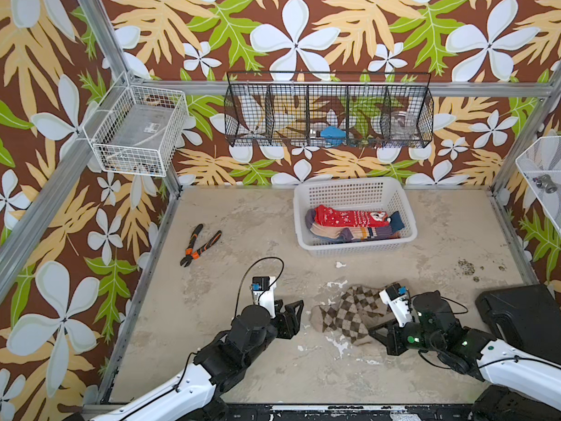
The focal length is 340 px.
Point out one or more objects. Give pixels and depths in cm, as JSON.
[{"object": "beige purple striped sock", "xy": [392, 230], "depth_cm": 104.9}, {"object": "white plastic laundry basket", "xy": [356, 213], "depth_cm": 109.9}, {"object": "orange black cutting pliers", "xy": [191, 254], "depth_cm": 103.4}]
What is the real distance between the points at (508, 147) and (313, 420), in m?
1.026
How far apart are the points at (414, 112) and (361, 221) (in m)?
0.359
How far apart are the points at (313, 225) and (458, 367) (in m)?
0.576
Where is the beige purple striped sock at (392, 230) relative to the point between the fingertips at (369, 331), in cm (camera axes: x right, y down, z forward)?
10.6, -24.2, 22.6
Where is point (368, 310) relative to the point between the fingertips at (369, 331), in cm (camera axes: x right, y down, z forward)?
1.3, -2.7, 9.3
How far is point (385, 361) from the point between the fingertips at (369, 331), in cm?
10.0
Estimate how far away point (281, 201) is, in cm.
119.5
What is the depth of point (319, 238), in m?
1.073
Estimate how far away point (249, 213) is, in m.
1.159
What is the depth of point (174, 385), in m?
0.540
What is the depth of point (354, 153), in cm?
116.1
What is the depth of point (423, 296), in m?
0.696
